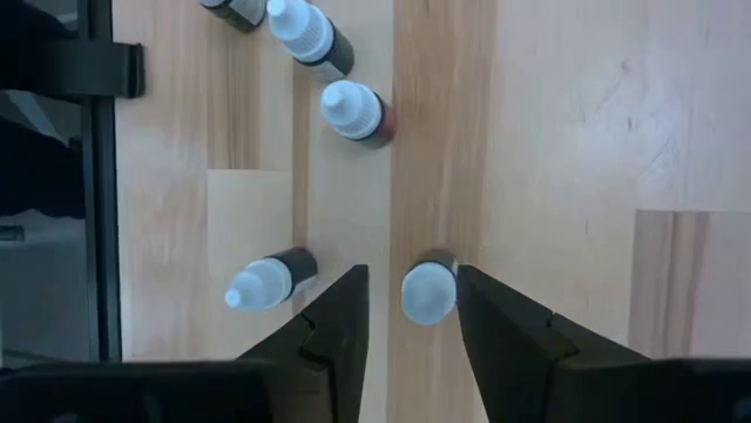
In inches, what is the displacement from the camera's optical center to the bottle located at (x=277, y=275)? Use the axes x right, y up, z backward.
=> -1.4, -0.9, -5.4
